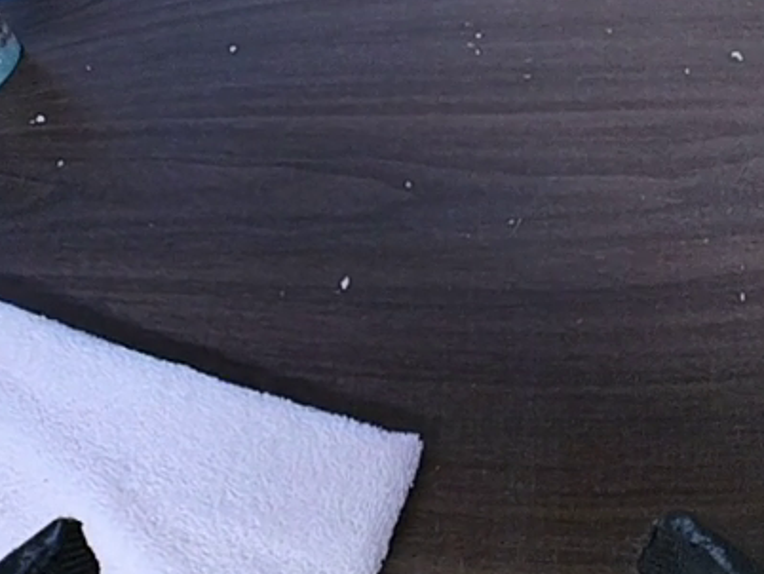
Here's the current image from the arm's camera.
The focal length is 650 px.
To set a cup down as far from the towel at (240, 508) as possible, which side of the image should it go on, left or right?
Right.
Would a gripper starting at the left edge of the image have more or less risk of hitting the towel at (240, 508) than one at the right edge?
More.
